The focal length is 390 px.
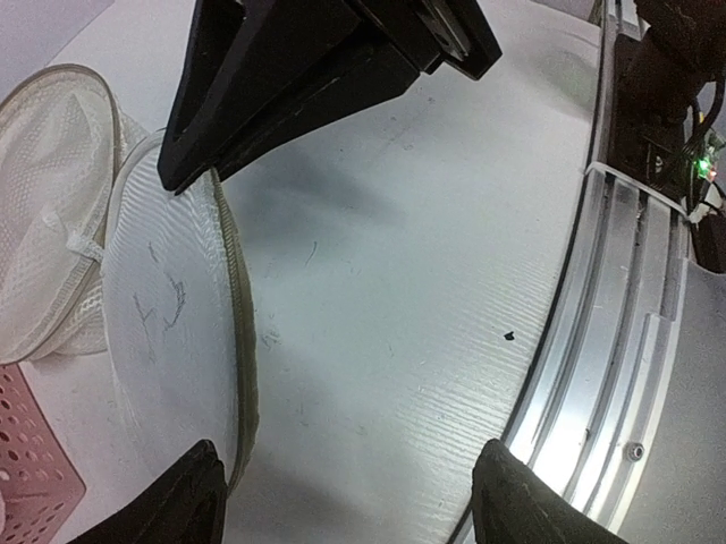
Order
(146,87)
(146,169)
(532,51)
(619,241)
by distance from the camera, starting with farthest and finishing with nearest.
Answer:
(146,87) → (532,51) → (619,241) → (146,169)

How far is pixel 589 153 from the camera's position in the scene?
0.25m

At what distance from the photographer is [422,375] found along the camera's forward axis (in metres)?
0.20

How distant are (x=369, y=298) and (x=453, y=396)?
7.4 cm

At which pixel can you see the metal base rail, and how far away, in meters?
[617,340], 0.188 meters

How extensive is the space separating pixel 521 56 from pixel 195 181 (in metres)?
0.32

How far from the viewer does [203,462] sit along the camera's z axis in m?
0.08

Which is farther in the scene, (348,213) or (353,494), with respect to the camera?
(348,213)

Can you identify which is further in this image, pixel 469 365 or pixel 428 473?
pixel 469 365

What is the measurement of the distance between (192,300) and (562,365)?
0.19 metres

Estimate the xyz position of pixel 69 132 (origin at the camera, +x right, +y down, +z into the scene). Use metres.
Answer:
(-0.163, -0.077, 0.173)

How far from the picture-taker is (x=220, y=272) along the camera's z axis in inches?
3.74

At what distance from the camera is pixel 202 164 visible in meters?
0.10

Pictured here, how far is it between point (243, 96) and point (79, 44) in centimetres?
57.7

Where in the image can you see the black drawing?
(179, 300)

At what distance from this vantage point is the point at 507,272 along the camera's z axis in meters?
0.22

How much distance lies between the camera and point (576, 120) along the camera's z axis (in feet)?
0.86

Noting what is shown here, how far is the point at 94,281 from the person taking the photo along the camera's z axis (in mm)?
191

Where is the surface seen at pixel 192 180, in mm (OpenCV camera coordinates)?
(-48, -25, 107)
